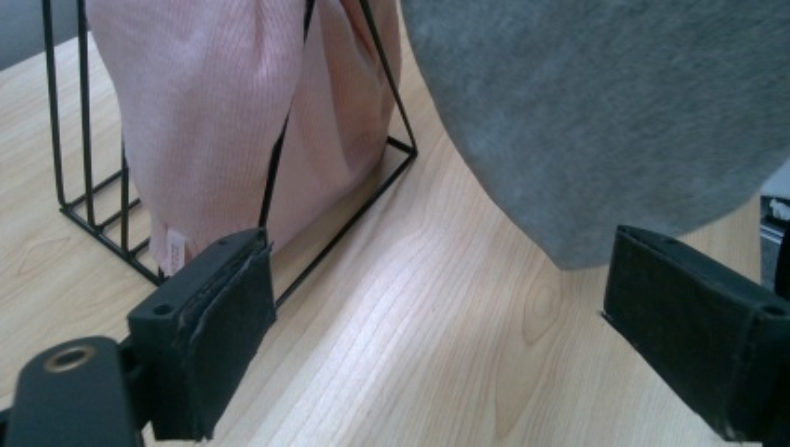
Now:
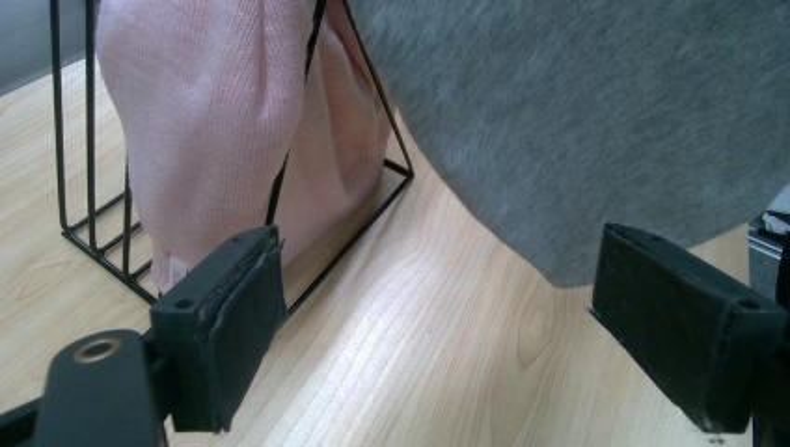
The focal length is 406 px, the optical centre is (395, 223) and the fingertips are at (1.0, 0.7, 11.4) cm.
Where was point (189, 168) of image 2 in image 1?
[184, 133]
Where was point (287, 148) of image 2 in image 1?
[287, 111]
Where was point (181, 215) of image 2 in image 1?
[178, 183]
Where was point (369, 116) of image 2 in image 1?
[372, 87]
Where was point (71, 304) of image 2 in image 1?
[70, 280]
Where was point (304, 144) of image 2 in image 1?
[304, 109]
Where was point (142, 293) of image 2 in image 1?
[141, 269]
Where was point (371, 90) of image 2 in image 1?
[374, 60]
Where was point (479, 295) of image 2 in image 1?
[484, 272]
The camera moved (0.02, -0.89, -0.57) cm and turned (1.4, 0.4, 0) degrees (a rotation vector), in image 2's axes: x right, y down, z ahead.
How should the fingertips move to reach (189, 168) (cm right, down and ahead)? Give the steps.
Match in image 1: (184, 133)
Lens distortion: small
Corrected for the turn = (184, 133) rotated by (-1.4, -0.4, 0) degrees = (181, 143)
Disparity in y = 143 − 168 = -25 px
Pixels from centre = 143 − 223 = -80 px
Depth = (focal length × move down − pixels from centre × move ahead) / disparity = (406 × (-0.89) − (-80) × (-0.57)) / (-25) = (-361.34 − 45.6) / (-25) = -406.94 / (-25) = 16.3 cm
Right of the camera = (x − centre x) × depth / focal length = (189 − 395) × 16.3 / 406 = -8.3 cm
Down from the camera = (y − centre y) × depth / focal length = (168 − 223) × 16.3 / 406 = -2.2 cm
From the fingertips = (right, down, depth) − fingertips = (-8.3, -2.2, 16.3) − (1.0, 0.7, 11.4) = (-9.3, -2.9, 4.9) cm
If I closed now, would that point be between the fingertips? no
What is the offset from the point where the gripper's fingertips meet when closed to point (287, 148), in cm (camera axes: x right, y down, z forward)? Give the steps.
Match in image 1: (287, 111)
Lens distortion: small
Corrected for the turn = (287, 111) rotated by (-1.4, -0.4, 0) degrees = (285, 121)
Disparity in y = 121 − 148 = -27 px
Pixels from centre = 121 − 223 = -102 px
Depth = (focal length × move down − pixels from centre × move ahead) / disparity = (406 × (-0.89) − (-102) × (-0.57)) / (-27) = (-361.34 − 58.14) / (-27) = -419.48 / (-27) = 15.5 cm
Right of the camera = (x − centre x) × depth / focal length = (287 − 395) × 15.5 / 406 = -4.1 cm
Down from the camera = (y − centre y) × depth / focal length = (148 − 223) × 15.5 / 406 = -2.9 cm
From the fingertips = (right, down, depth) − fingertips = (-4.1, -2.9, 15.5) − (1.0, 0.7, 11.4) = (-5.1, -3.6, 4.1) cm
If I closed now, would that point be between the fingertips? no
